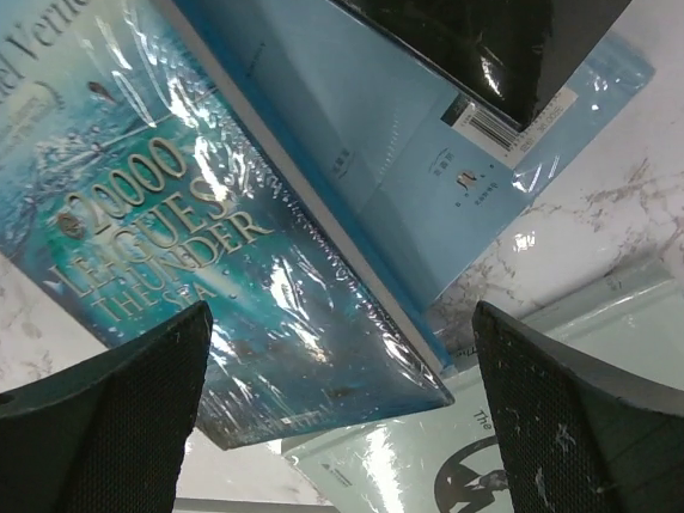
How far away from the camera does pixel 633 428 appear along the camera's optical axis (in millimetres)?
66

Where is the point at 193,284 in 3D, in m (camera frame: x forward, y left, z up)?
(0.188, 0.060, -0.011)

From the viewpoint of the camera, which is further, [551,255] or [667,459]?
[551,255]

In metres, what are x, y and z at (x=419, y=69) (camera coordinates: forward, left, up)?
(0.167, -0.028, 0.068)

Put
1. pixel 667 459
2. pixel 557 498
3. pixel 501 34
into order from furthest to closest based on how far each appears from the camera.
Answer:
1. pixel 501 34
2. pixel 557 498
3. pixel 667 459

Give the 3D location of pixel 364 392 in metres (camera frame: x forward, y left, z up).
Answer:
(0.200, -0.009, -0.058)

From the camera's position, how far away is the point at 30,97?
15.5cm

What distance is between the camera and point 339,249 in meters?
0.165

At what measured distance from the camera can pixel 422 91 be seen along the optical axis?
171 millimetres

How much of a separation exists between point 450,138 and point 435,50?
0.145 ft

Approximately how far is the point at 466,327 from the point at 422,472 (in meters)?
0.088

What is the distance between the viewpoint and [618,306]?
185mm

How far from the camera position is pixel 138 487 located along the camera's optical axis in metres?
0.098

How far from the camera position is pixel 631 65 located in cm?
15.4

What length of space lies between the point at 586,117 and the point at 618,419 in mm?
130

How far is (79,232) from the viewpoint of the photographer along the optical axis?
0.612ft

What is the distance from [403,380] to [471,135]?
0.331 ft

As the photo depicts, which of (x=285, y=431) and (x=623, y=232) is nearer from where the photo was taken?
(x=623, y=232)

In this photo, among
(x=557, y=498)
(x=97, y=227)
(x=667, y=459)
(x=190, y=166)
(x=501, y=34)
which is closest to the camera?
(x=667, y=459)

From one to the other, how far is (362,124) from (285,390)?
12.2 cm

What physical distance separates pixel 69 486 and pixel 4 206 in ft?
0.518

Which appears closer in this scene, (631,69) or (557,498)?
(557,498)

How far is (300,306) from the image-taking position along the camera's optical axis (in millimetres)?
181
